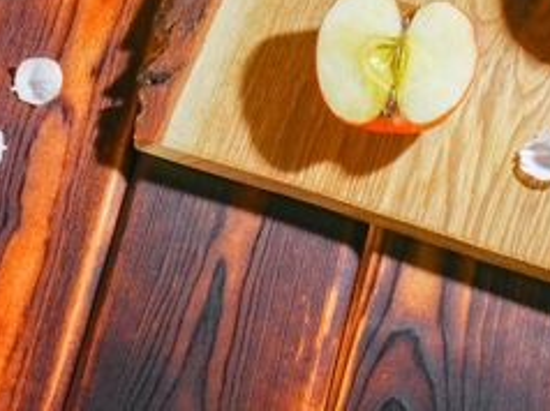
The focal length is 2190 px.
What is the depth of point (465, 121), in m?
0.95
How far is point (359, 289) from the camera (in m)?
0.98
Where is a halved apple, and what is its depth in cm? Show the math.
Pixel: (394, 61)
Edges: (317, 51), (474, 72)
Apparent size = √((474 - 317)² + (72 - 51)²) = 158 px
Actual size ≈ 6.8 cm
Distance = focal length · actual size / apparent size = 2190 · 6.8 / 158 = 94.3 cm
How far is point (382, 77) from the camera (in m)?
0.93
